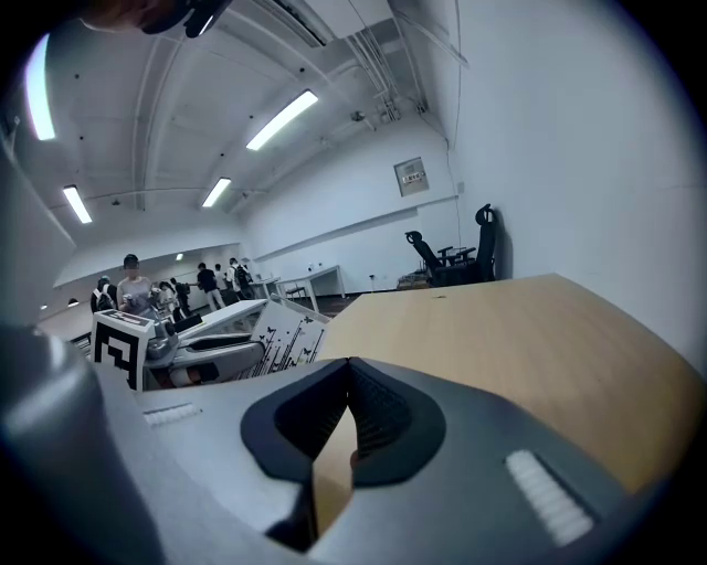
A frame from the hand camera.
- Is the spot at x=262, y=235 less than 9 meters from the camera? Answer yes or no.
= Yes.
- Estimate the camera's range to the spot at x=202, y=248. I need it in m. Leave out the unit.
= 3.33
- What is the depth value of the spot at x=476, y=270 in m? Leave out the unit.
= 1.15
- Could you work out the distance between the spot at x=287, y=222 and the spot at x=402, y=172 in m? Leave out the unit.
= 2.48
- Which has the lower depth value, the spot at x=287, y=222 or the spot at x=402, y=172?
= spot at x=402, y=172
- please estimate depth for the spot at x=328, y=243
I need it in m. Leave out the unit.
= 3.19
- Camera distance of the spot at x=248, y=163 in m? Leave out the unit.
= 2.39
